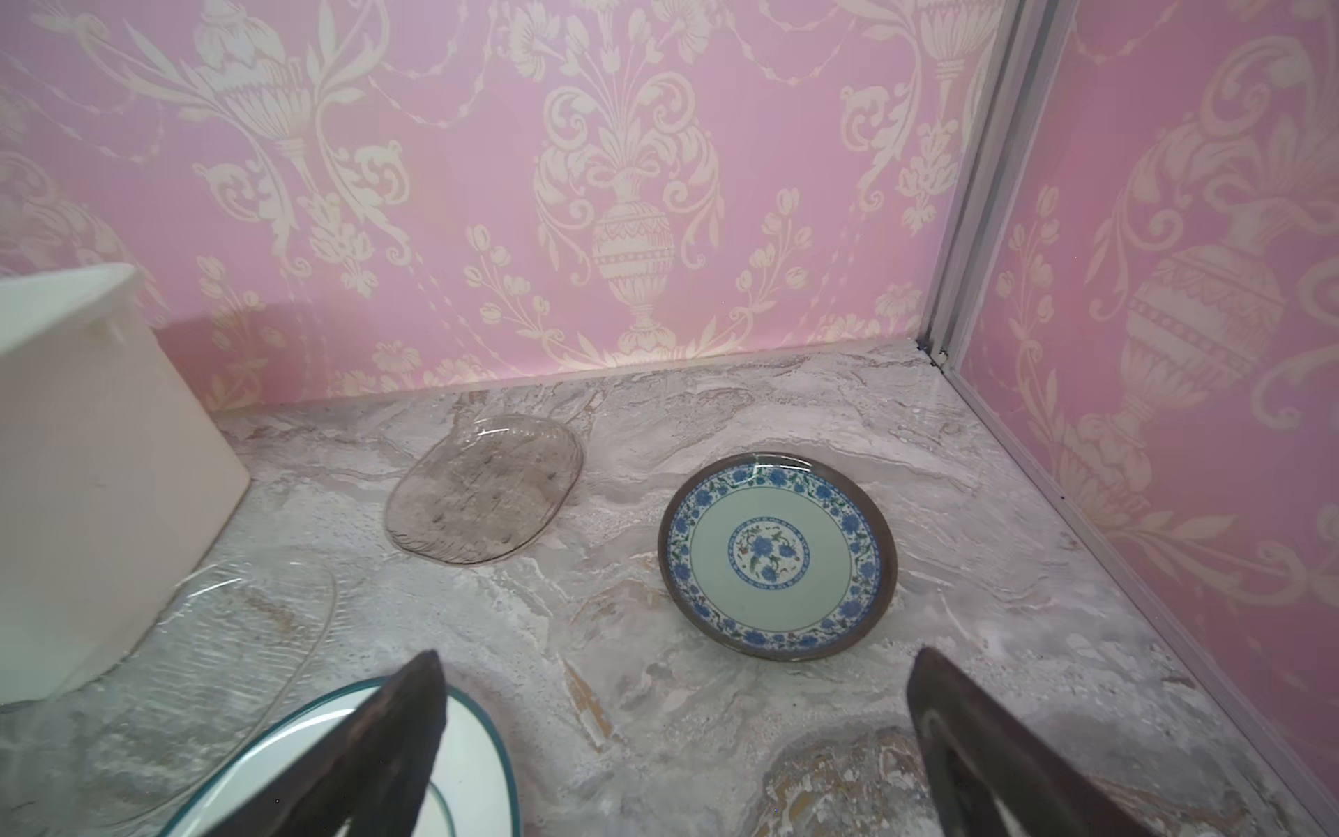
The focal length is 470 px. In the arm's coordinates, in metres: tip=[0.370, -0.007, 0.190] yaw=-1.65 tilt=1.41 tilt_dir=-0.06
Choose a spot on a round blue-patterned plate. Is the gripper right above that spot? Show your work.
Round blue-patterned plate: pixel (778, 555)
Spot straight below the gripper: below the picture
Error right in the picture ≈ 0.058 m
Error up in the picture ≈ 0.153 m
Picture right, in the arm's axes = (cos(yaw), sin(yaw)) = (cos(-1.65), sin(-1.65)) = (-0.079, -0.997)
Picture up, in the arm's axes = (-sin(yaw), cos(yaw)) = (0.997, -0.079)
Move = error right × picture right + error up × picture up = 0.058 × (-0.079, -0.997) + 0.153 × (0.997, -0.079) = (0.148, -0.070) m
Goal = tip + move = (0.370, -0.007) + (0.148, -0.070) = (0.518, -0.077) m
Length of the move = √(0.148² + (-0.070)²) = 0.164 m
Lined up (within 0.02 m)? 0.164 ≥ 0.02, so no
